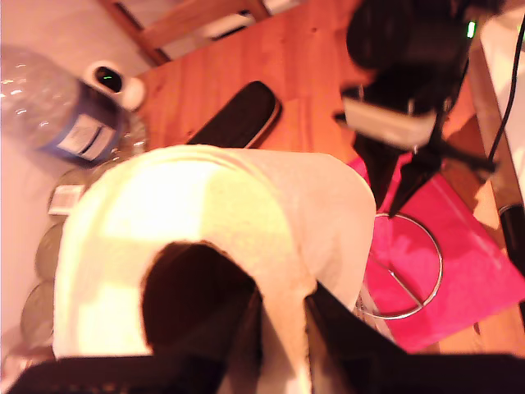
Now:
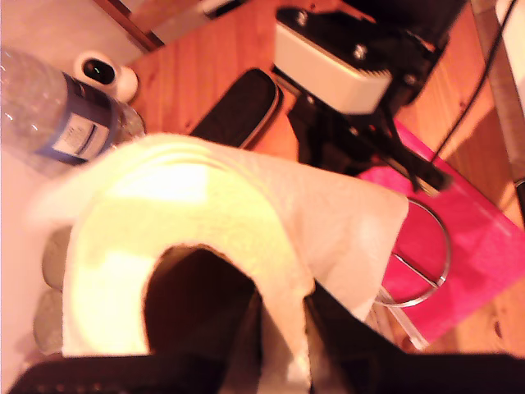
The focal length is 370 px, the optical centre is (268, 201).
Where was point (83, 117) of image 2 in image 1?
[90, 120]
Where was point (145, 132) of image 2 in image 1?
[148, 139]
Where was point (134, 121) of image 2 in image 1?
[138, 127]
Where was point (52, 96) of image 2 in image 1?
[63, 98]
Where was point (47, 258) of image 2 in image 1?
[41, 253]
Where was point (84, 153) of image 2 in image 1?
[87, 153]
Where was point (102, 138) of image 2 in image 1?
[107, 140]
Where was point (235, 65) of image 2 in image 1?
[238, 79]
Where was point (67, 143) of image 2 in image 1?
[73, 142]
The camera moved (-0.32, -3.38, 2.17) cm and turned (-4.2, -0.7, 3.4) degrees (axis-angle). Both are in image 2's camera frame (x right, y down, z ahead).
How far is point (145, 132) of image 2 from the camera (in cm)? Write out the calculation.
Match in image 1: (148, 139)
Lens distortion: small
Corrected for the turn = (148, 139) rotated by (4.2, 0.7, -3.4) degrees = (147, 118)
Shift in y = 118 − 132 = -14 px
Pixels from centre = 118 − 201 = -83 px
Depth = (focal length × move down − pixels from centre × move ahead) ÷ shift = (370 × (-3.38) − (-83) × 2.17) ÷ (-14) = (-1250.6 − (-180.11)) ÷ (-14) = -1070.49 ÷ (-14) = 76.5 cm
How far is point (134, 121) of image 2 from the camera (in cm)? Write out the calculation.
Match in image 1: (138, 127)
Lens distortion: small
Corrected for the turn = (138, 127) rotated by (4.2, 0.7, -3.4) degrees = (136, 107)
Shift in y = 107 − 121 = -14 px
Pixels from centre = 107 − 201 = -94 px
Depth = (focal length × move down − pixels from centre × move ahead) ÷ shift = (370 × (-3.38) − (-94) × 2.17) ÷ (-14) = (-1250.6 − (-203.98)) ÷ (-14) = -1046.62 ÷ (-14) = 74.8 cm
